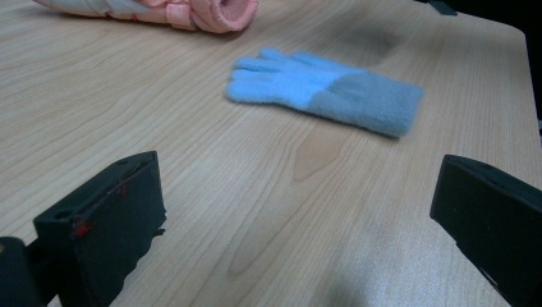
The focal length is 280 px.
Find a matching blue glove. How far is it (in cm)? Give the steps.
Position in the image: (326, 90)
Edges: (233, 69), (417, 111)
Apparent span = √((417 - 233)² + (111 - 69)²) = 189 px
Actual span ≈ 13.5 cm
Depth = focal length · actual span / apparent span = 280 · 13.5 / 189 = 20.0 cm
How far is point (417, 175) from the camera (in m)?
0.16
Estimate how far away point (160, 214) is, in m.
0.08
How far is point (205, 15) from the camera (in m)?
0.23
